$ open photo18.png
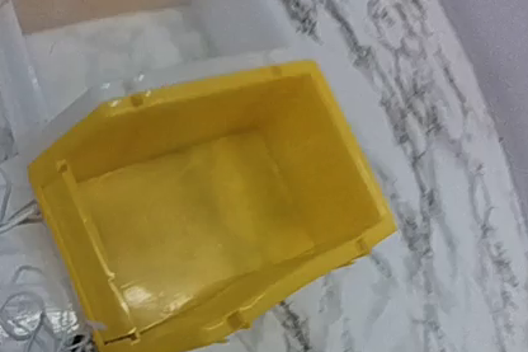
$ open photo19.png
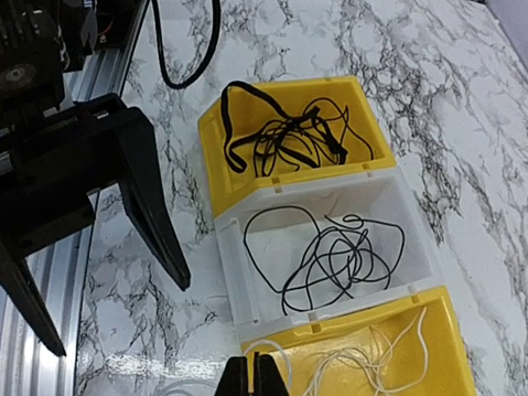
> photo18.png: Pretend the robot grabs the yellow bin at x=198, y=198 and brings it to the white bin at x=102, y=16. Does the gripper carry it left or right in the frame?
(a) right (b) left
(b)
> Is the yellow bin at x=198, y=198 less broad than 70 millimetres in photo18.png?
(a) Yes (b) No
(b)
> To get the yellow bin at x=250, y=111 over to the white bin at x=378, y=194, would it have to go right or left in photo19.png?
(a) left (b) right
(b)
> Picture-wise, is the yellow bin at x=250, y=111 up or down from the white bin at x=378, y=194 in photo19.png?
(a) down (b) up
(b)
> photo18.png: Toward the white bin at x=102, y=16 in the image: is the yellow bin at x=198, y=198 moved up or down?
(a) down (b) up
(b)
